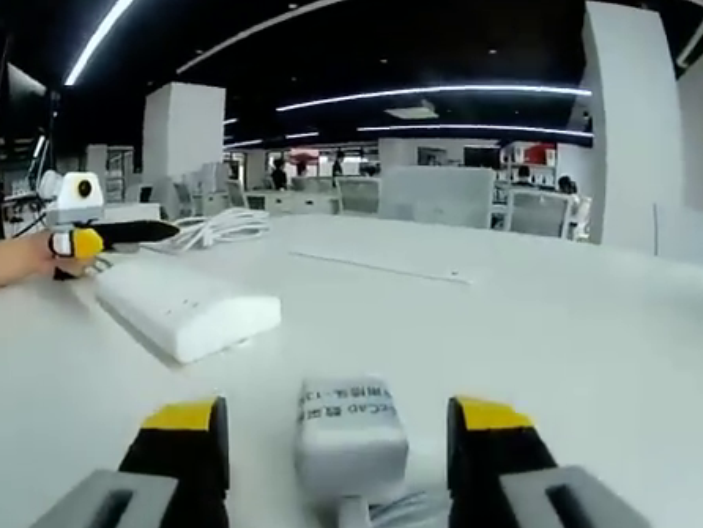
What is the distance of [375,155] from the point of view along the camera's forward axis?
5144mm

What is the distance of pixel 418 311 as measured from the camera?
1.010 feet

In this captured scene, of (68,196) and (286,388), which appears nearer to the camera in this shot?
(286,388)

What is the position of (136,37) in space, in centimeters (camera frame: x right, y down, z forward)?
(-251.4, -268.1, 260.1)

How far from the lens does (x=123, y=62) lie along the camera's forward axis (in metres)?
3.090

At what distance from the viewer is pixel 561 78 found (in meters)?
3.320

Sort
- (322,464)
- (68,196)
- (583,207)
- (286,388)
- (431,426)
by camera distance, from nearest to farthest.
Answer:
(322,464) → (431,426) → (286,388) → (68,196) → (583,207)

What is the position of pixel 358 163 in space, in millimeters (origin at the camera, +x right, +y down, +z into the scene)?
(120, -1615, 5151)

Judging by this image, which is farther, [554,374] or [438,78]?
[438,78]

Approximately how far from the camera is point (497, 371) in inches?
7.90

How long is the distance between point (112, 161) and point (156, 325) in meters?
6.344

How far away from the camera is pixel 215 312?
20.8 centimetres

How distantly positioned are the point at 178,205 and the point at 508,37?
4705 mm

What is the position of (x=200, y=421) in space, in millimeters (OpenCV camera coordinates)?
(-46, 50, 88)

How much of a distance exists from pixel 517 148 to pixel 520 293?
6049 mm

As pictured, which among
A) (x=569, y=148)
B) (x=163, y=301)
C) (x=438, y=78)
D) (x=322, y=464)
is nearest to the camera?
(x=322, y=464)

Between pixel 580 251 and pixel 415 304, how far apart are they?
56.2cm

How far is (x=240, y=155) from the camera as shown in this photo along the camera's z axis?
16.961 ft

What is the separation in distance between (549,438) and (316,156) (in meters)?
5.323

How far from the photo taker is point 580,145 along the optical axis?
15.871 ft

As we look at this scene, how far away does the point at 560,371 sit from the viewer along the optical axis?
0.193 metres

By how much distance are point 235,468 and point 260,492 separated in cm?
1.8

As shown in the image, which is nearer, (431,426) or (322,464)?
(322,464)
